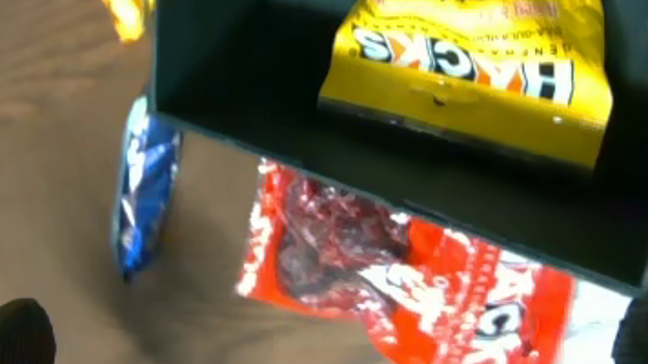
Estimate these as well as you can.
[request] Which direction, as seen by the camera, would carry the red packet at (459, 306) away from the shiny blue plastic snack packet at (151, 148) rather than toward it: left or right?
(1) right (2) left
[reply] 1
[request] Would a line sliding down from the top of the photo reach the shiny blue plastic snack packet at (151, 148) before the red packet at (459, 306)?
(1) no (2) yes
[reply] 2
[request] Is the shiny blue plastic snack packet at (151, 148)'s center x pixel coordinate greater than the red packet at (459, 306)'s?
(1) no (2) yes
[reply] 1
